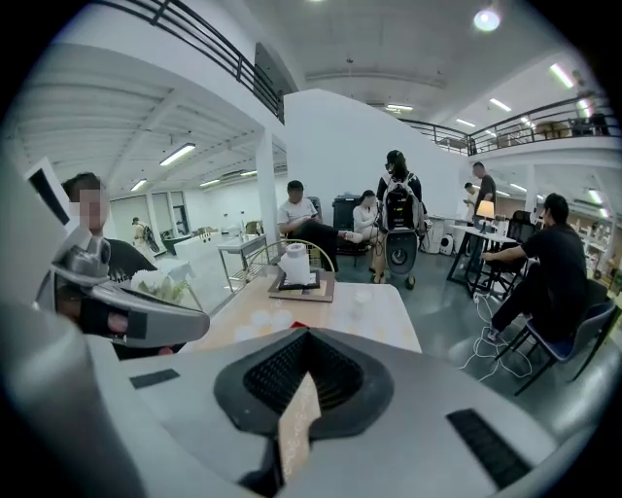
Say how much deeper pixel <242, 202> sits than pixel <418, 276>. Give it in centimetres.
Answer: 293
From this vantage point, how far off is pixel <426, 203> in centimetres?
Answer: 271
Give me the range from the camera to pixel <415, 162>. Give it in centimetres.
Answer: 250
